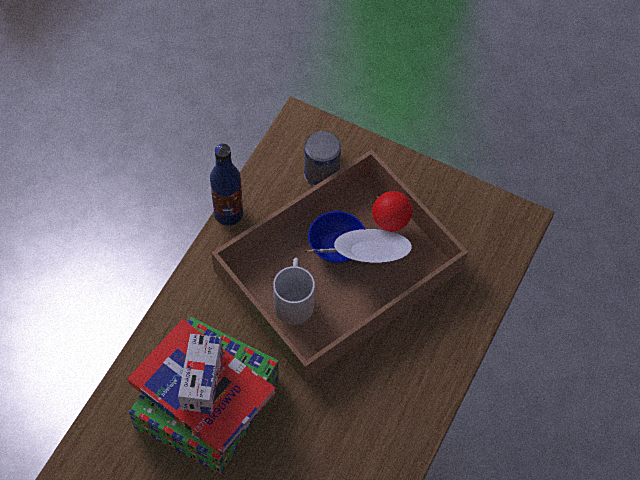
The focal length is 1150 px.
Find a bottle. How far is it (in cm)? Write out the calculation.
Location: (226, 188)
Endpoints: (211, 186), (240, 183)
Apparent size = √((240 − 211)² + (186 − 183)²) = 29 px
Real size ≈ 5.6 cm
Distance = focal length × real size / apparent size = 1150 × 5.6 / 29 = 222.1 cm
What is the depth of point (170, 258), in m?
3.252
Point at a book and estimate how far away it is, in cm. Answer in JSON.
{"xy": [230, 395], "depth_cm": 205.1}
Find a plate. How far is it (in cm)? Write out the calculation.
Location: (372, 245)
Endpoints: (335, 245), (410, 245)
Apparent size = 410 − 335 = 75 px
Real size ≈ 14.6 cm
Distance = focal length × real size / apparent size = 1150 × 14.6 / 75 = 223.9 cm
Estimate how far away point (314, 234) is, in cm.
231.2
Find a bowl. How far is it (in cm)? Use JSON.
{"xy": [330, 232], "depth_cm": 233.3}
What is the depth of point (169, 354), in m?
2.087
